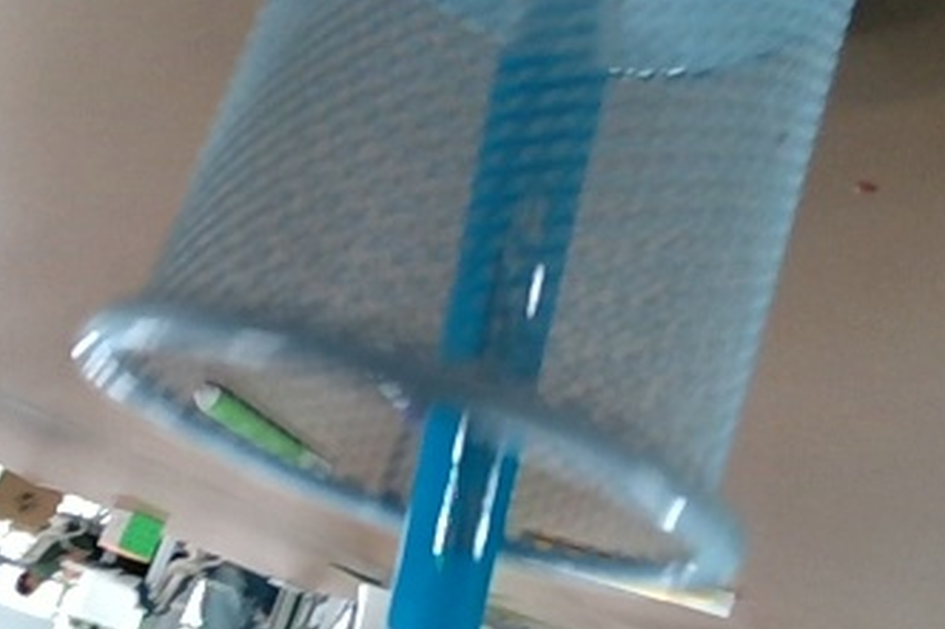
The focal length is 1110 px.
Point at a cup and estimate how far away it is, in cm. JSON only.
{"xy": [271, 223], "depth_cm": 11.3}
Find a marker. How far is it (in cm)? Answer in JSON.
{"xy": [510, 251], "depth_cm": 10.8}
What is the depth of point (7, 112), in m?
0.334
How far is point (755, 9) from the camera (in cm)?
12.1
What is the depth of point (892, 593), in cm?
49.9
